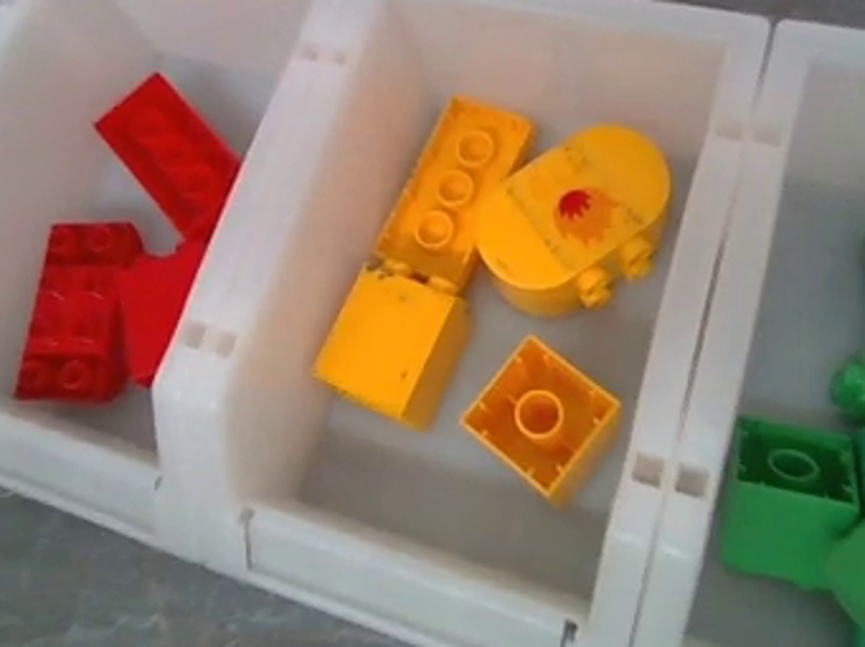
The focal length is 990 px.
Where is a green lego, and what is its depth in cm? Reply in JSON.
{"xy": [792, 490], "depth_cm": 26.5}
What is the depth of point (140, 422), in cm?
33.2
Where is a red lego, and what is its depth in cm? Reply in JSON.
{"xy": [161, 138], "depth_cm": 35.7}
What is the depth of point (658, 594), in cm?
22.1
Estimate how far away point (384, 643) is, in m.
0.295
